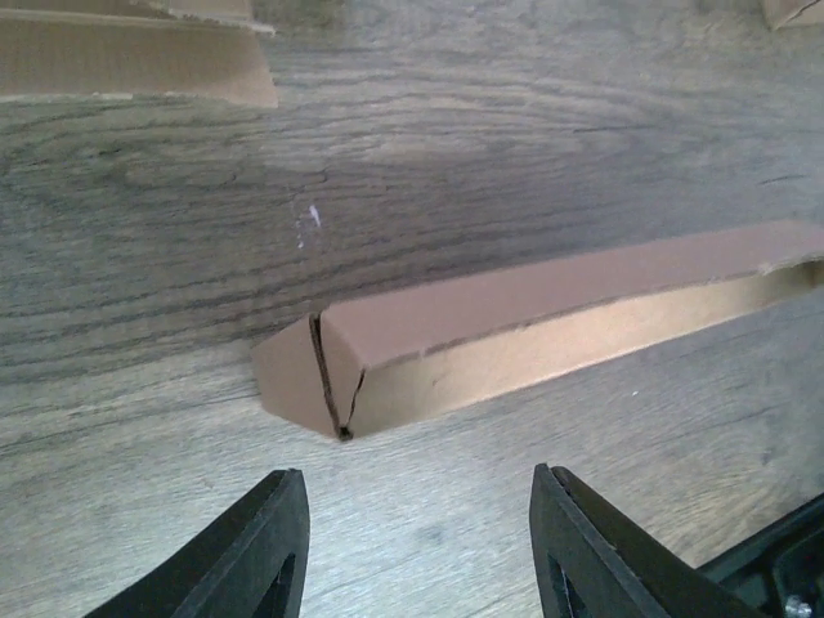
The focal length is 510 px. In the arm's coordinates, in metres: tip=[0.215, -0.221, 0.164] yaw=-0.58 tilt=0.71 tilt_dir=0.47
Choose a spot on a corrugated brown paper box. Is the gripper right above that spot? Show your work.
Corrugated brown paper box: pixel (402, 357)
Where the gripper would land: (287, 439)
Gap right in the picture ~ -0.001 m
Gap up in the picture ~ 0.027 m
Picture right, in the arm's axes = (cos(yaw), sin(yaw)) = (cos(-0.58), sin(-0.58)) = (0.836, -0.548)
Picture up, in the arm's axes = (-sin(yaw), cos(yaw)) = (0.548, 0.836)
Move = gap right * picture right + gap up * picture up = -0.001 * (0.836, -0.548) + 0.027 * (0.548, 0.836) = (0.014, 0.023) m
Target = tip + move = (0.215, -0.221) + (0.014, 0.023) = (0.229, -0.198) m
Distance to move = sqrt(0.014**2 + 0.023**2) = 0.027 m
Lined up (within 0.02 m)? 0.027 >= 0.02, so no
